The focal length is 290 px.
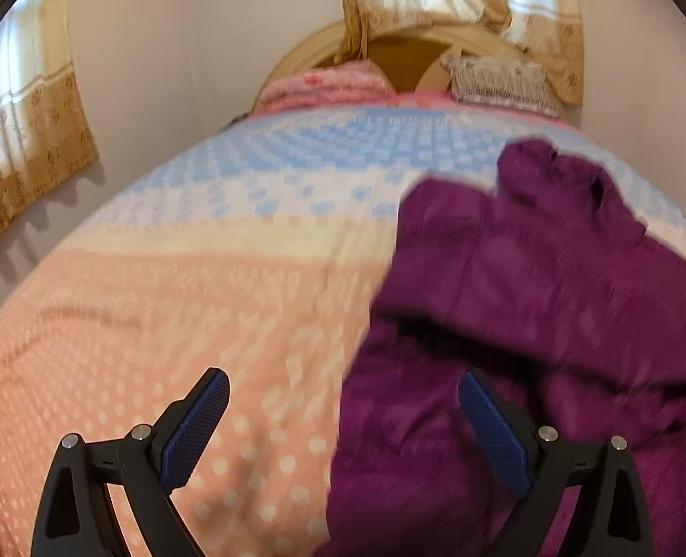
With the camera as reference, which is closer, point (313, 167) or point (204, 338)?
point (204, 338)

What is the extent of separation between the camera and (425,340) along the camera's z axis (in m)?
0.153

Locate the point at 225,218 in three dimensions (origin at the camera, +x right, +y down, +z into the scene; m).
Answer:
(-0.151, -0.078, 0.348)

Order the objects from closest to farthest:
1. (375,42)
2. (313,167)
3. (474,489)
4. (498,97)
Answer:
(474,489), (313,167), (498,97), (375,42)

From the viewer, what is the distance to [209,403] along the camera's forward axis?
0.087 metres

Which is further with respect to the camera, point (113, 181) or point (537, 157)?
point (113, 181)

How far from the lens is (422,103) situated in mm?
1011

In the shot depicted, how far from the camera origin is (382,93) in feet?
3.617

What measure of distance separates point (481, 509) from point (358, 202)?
31.6 cm

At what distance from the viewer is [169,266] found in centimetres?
28.0

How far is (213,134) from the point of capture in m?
1.838

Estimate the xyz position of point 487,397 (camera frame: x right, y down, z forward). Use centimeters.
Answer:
(4.9, 4.0, 8.4)

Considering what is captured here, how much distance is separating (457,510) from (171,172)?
795 mm

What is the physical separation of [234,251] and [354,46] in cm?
156.6

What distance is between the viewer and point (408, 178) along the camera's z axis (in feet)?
1.254

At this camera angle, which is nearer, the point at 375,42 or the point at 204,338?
the point at 204,338

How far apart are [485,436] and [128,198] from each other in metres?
0.736

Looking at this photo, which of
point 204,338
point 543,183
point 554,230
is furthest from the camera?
point 543,183

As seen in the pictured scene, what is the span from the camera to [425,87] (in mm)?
1319

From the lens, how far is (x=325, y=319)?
0.207m

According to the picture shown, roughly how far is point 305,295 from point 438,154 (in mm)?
388

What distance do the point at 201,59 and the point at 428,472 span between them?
236.3 cm

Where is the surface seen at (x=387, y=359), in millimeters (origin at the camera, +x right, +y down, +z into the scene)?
(24, 43, 150)
